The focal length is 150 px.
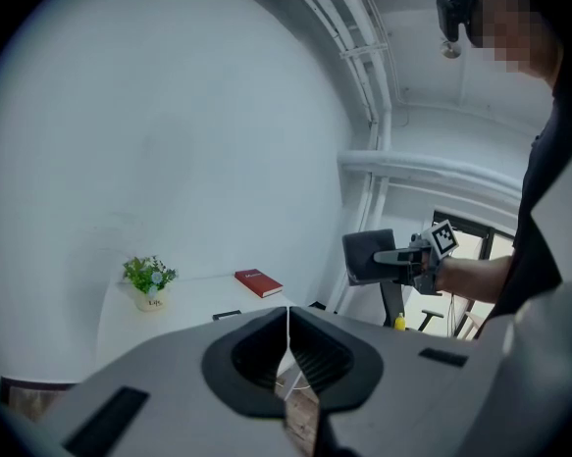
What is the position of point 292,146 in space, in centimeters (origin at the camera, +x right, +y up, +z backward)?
(4.9, 60.0, -100.8)

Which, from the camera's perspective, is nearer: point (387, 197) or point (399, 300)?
point (399, 300)

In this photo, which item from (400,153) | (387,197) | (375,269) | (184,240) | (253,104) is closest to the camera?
(375,269)

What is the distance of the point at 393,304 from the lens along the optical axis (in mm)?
1105

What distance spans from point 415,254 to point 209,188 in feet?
2.638

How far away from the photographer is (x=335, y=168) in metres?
1.547

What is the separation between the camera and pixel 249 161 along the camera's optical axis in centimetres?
79.0

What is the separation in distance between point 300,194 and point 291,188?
0.123 metres

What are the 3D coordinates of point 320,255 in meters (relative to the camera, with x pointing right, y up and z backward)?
(0.416, -0.326, -1.738)

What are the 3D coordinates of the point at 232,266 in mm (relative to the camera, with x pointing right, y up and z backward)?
(-328, -228, -849)

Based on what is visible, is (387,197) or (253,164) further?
(387,197)

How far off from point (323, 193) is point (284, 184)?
1.946 ft

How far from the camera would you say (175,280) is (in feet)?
1.963

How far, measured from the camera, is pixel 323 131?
4.068 ft

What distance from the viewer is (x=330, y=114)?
1261mm

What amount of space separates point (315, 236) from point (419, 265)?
1287 mm

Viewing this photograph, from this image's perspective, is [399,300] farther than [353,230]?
No

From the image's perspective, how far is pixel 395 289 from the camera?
121.1cm

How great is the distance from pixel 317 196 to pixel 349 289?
1.171m

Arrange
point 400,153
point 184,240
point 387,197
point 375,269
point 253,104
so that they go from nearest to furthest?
1. point 375,269
2. point 184,240
3. point 253,104
4. point 400,153
5. point 387,197

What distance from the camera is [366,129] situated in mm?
1685

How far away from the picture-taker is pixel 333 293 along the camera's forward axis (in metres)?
1.719

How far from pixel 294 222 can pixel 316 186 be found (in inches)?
16.52
